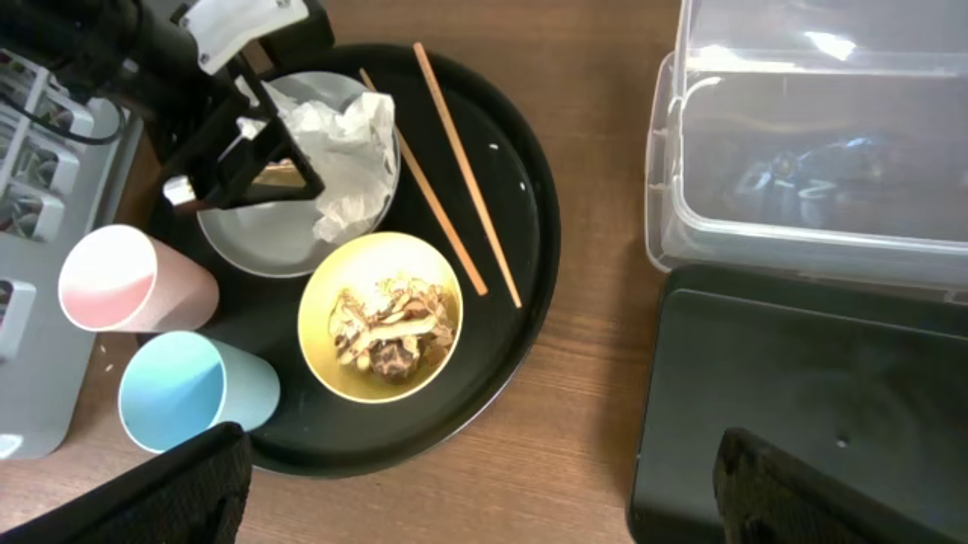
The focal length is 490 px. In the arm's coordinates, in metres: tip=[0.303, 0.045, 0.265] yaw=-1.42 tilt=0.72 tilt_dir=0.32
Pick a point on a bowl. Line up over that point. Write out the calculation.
Bowl: pixel (381, 256)
Spot straight below the gripper: (536, 422)
Offset right in the image ≈ -0.111 m
Offset up in the image ≈ 0.119 m
Image right, in the arm's axes = (cos(yaw), sin(yaw)) = (cos(-1.42), sin(-1.42)) = (0.150, -0.989)
Image up, in the arm's axes = (-sin(yaw), cos(yaw)) = (0.989, 0.150)
Move = offset right * image right + offset up * image up = -0.111 * (0.150, -0.989) + 0.119 * (0.989, 0.150) = (0.101, 0.128) m
Target = tip + move = (0.303, 0.045) + (0.101, 0.128) = (0.404, 0.173) m
Distance to move = sqrt(0.101^2 + 0.128^2) = 0.163 m
Lined up already (within 0.02 m)? 0.163 >= 0.02, so no
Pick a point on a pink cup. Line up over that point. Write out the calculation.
Pink cup: pixel (132, 289)
Spot straight below the gripper: (536, 422)
Offset right in the image ≈ -0.304 m
Offset up in the image ≈ 0.095 m
Image right, in the arm's axes = (cos(yaw), sin(yaw)) = (cos(-1.42), sin(-1.42)) = (0.150, -0.989)
Image up, in the arm's axes = (-sin(yaw), cos(yaw)) = (0.989, 0.150)
Move = offset right * image right + offset up * image up = -0.304 * (0.150, -0.989) + 0.095 * (0.989, 0.150) = (0.048, 0.315) m
Target = tip + move = (0.303, 0.045) + (0.048, 0.315) = (0.351, 0.360) m
Distance to move = sqrt(0.048^2 + 0.315^2) = 0.319 m
Lined up already (within 0.02 m)? 0.319 >= 0.02, so no
